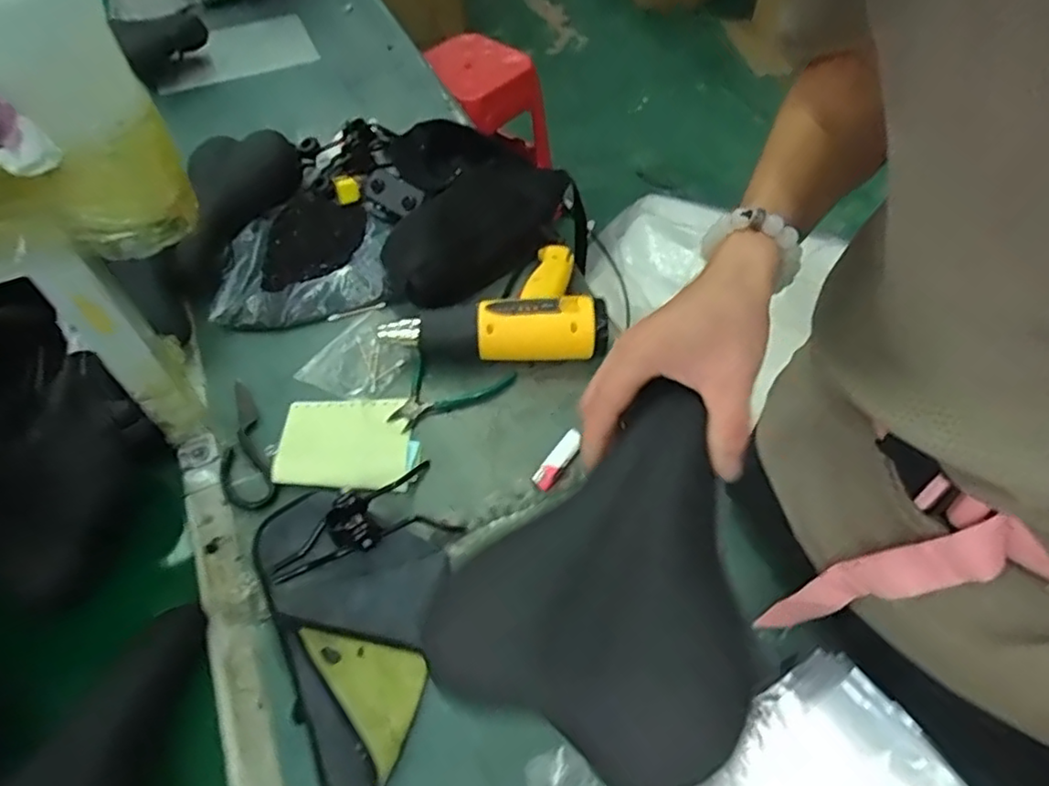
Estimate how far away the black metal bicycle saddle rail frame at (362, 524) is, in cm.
63.3
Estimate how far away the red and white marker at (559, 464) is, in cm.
69.1
